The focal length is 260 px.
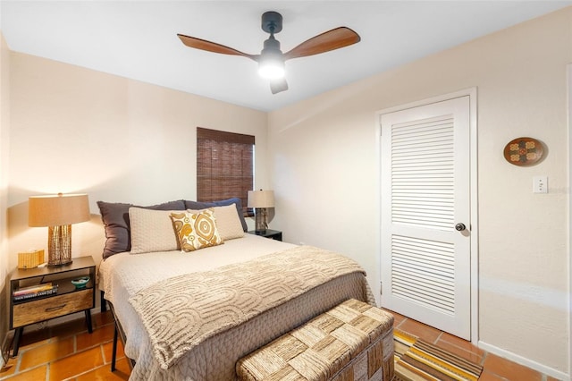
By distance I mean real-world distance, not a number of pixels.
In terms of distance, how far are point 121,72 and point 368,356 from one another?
3.25m

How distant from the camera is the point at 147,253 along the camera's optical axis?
2232mm

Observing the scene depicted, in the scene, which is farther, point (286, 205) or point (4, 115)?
point (286, 205)

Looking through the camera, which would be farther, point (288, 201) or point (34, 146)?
point (288, 201)

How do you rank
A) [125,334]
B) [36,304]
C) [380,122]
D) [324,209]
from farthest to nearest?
[324,209] → [380,122] → [36,304] → [125,334]

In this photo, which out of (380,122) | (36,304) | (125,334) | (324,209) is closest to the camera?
(125,334)

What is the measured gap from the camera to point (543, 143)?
1797 millimetres

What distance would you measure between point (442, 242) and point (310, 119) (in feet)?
6.92

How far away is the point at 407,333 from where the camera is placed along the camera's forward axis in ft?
7.57

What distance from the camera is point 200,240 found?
2.38m

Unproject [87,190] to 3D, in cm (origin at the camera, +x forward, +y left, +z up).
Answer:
(257, 197, 0)

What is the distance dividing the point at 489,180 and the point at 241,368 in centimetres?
219

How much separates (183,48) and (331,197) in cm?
217

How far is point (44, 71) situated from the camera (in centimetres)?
236

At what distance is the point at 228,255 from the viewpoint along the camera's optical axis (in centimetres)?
214

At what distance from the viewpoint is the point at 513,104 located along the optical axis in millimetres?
1922

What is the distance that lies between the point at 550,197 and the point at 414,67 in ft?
4.97

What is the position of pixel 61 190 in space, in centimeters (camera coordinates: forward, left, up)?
(244, 212, 0)

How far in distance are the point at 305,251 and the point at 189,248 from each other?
3.37 feet

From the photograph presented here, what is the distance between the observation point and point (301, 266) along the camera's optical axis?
68.3 inches

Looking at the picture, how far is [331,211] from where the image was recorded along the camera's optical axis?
127 inches

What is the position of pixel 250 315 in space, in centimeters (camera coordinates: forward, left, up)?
(126, 17, -60)

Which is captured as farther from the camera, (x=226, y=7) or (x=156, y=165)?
(x=156, y=165)
